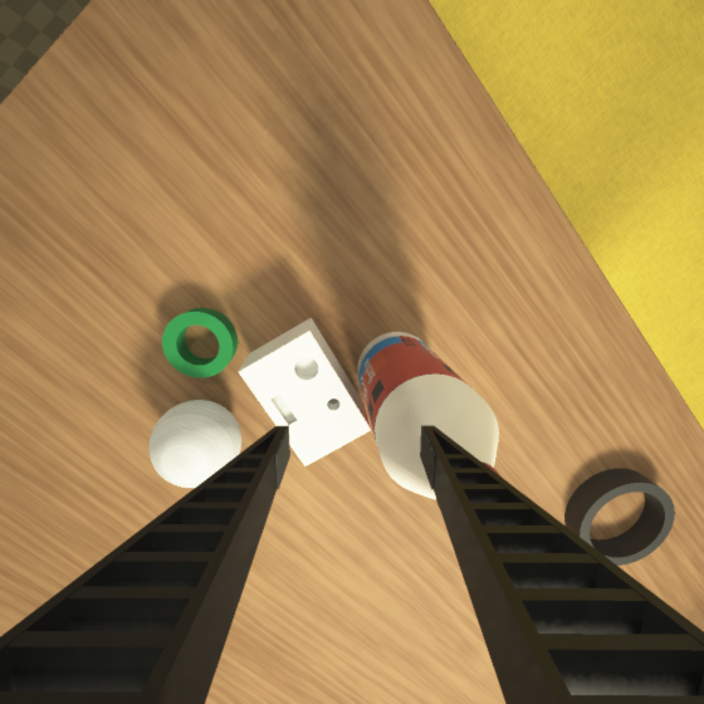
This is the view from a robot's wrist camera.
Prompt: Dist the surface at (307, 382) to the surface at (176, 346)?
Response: ~106 millimetres

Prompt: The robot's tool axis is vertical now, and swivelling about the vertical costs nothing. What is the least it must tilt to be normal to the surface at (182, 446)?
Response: ~24 deg

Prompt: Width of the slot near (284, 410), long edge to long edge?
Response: ~8 millimetres

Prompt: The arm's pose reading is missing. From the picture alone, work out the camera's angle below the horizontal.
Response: ~74 deg

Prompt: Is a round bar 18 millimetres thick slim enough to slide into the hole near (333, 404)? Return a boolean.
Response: false

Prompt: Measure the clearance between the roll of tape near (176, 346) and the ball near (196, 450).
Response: ~17 millimetres

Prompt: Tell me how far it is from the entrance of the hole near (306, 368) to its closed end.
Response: ~8 millimetres

